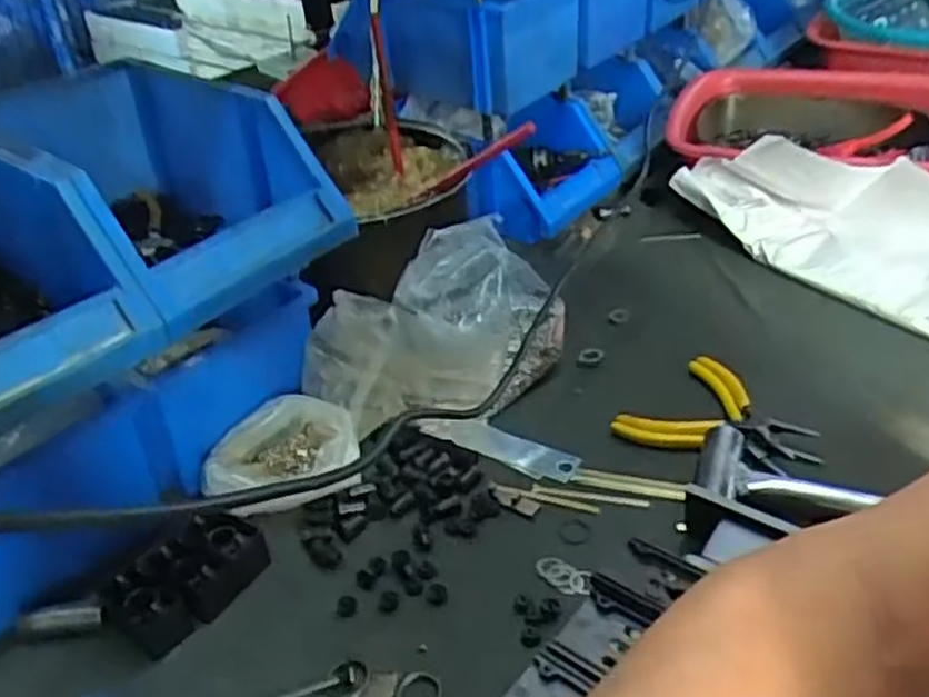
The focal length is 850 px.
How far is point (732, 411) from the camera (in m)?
0.66
